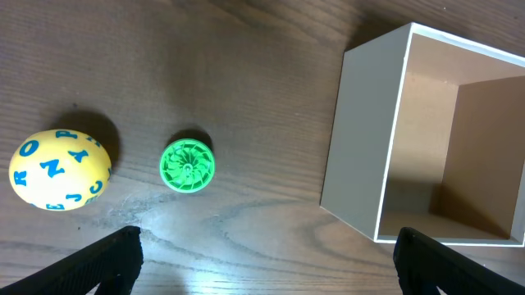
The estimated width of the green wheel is 5.1 centimeters.
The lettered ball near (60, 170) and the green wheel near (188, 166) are 9.7 centimeters apart.
